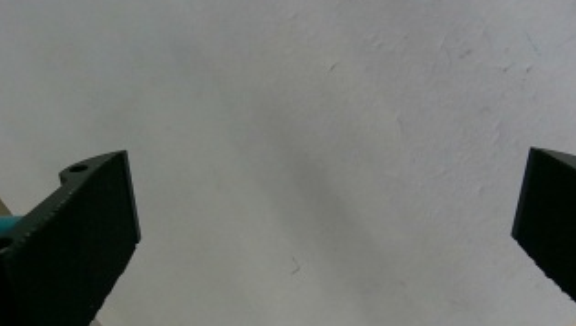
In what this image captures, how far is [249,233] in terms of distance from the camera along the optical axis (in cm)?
19.2

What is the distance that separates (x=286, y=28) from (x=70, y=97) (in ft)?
0.350

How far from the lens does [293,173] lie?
0.617 feet

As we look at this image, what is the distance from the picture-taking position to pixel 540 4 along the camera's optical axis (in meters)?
0.178

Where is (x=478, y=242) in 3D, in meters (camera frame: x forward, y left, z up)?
(0.190, -0.091, -0.038)

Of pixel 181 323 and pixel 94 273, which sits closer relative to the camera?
pixel 94 273

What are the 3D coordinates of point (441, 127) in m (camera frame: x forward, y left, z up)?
(0.185, -0.071, 0.017)

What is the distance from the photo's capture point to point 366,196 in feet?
0.620

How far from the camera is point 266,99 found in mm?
185

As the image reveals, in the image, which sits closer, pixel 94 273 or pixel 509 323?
pixel 94 273

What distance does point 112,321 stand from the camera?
0.198 metres

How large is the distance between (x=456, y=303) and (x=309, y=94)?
124mm

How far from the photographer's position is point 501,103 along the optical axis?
0.183 metres

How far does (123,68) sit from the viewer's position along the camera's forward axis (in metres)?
0.184

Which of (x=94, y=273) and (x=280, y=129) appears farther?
(x=280, y=129)

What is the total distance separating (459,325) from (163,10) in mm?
207

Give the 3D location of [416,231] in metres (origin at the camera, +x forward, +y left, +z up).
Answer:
(0.190, -0.061, -0.033)

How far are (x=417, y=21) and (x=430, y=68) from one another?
0.072 ft

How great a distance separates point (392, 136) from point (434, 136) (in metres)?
0.019

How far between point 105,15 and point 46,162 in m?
0.075

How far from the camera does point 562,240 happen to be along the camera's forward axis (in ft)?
0.275
